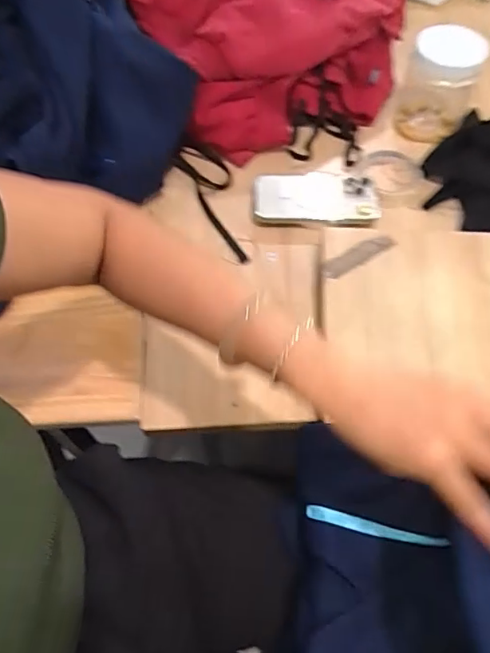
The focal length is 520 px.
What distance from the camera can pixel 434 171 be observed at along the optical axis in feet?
2.418

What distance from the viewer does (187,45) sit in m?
0.715

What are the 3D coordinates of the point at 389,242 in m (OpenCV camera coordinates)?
(0.176, -0.101, 0.634)

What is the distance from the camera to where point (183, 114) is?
2.176 ft

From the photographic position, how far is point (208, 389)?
588 mm

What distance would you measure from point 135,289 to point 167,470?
0.253 m

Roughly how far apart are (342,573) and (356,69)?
0.676 m

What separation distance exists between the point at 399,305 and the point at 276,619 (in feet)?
1.174

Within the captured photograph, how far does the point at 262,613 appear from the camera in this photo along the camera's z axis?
0.499 metres

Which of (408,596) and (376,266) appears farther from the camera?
(376,266)

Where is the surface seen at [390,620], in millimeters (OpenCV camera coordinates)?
(119, 242, 419)

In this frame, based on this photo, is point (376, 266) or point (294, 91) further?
point (294, 91)

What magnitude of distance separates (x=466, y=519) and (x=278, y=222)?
453 mm

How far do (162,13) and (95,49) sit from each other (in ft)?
0.411

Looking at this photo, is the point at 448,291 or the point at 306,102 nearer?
the point at 448,291

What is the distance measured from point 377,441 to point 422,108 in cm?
67.3

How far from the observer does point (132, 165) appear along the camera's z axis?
2.194 feet

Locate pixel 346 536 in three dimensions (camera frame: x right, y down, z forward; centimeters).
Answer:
(9.1, 18.8, 45.7)

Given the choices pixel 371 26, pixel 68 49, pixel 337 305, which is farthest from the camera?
pixel 371 26

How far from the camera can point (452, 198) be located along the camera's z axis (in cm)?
72.4

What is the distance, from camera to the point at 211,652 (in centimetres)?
50.0

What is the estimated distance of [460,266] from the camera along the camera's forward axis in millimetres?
619

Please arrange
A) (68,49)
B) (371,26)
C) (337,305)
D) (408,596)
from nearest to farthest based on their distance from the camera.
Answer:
(408,596) → (337,305) → (68,49) → (371,26)
